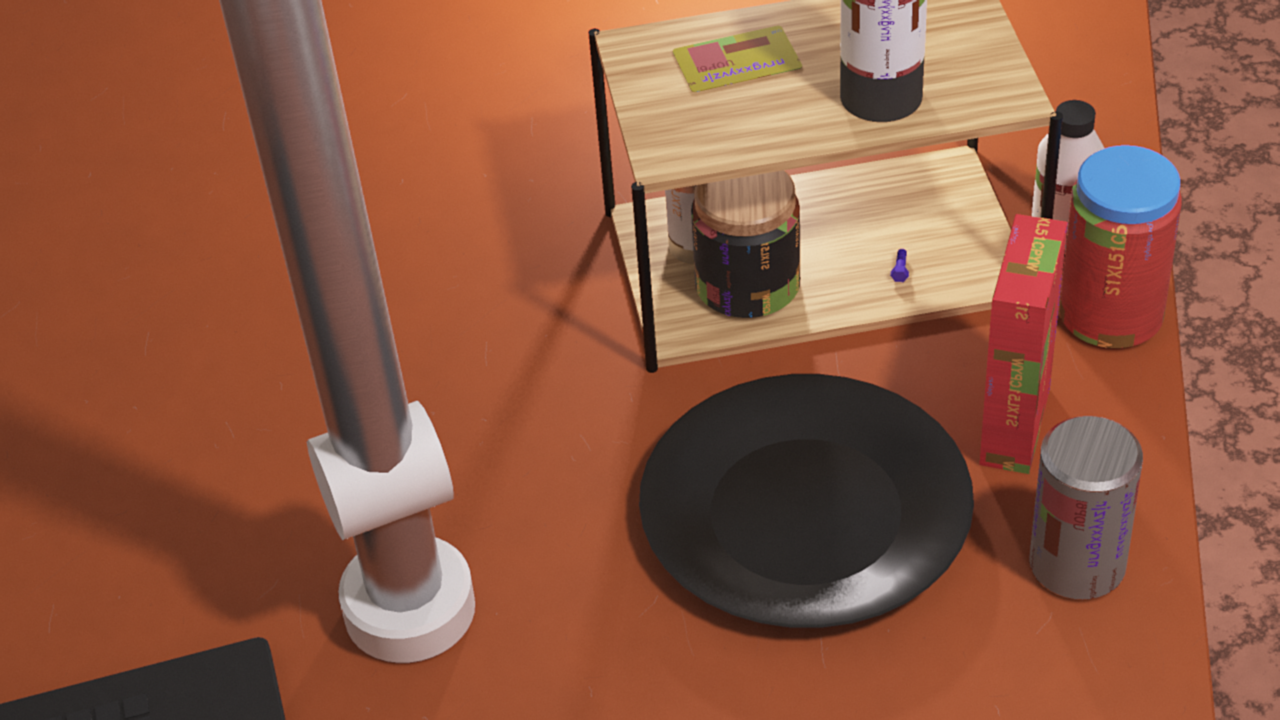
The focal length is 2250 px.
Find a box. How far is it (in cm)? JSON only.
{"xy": [1022, 342], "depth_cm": 153.2}
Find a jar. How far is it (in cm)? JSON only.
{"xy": [747, 244], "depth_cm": 167.7}
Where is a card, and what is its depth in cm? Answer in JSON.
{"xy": [737, 58], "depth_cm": 167.8}
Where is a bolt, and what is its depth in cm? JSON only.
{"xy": [900, 267], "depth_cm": 175.1}
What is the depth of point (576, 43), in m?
2.004
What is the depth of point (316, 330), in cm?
134.9
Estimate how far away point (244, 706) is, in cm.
150.8
